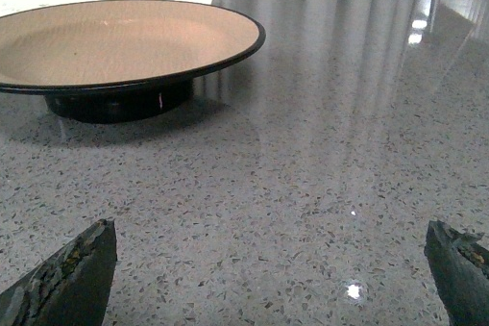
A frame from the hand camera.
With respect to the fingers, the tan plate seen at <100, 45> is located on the left.
